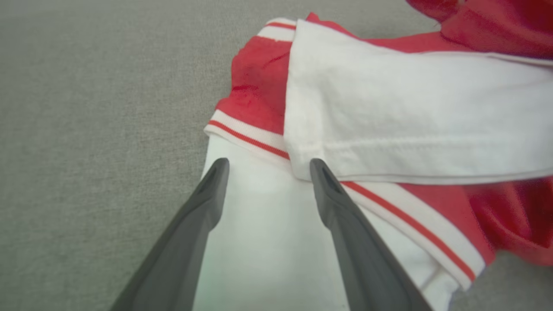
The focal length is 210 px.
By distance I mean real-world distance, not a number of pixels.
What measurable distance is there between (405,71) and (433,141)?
0.035 m

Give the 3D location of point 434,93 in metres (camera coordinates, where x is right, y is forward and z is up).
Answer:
(0.071, 0.092, 0.026)

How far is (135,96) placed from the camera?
14.3 cm

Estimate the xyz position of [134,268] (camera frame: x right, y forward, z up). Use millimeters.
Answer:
(-65, 96, -55)

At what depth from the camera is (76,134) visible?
0.414 ft

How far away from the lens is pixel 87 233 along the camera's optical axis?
0.332 ft

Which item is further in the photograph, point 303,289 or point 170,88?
point 170,88

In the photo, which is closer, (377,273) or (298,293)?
(377,273)

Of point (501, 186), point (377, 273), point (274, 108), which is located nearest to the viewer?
point (377, 273)

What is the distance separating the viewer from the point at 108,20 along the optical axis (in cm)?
19.6

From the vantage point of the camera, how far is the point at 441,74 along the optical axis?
96mm

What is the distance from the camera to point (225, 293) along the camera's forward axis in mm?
94

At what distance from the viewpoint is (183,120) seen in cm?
13.6

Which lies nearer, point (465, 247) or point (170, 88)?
point (465, 247)

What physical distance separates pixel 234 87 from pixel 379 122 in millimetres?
89

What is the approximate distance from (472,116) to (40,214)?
21.3cm

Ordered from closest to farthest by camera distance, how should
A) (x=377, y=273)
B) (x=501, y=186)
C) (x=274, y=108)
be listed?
(x=377, y=273), (x=501, y=186), (x=274, y=108)

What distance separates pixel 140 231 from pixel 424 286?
0.135 meters

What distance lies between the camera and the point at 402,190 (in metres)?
0.099

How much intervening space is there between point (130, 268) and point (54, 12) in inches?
11.46

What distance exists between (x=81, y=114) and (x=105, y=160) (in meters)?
0.044

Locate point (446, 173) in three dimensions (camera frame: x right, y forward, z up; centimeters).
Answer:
(7.5, 9.0, -1.0)

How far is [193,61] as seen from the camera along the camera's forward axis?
16.5cm
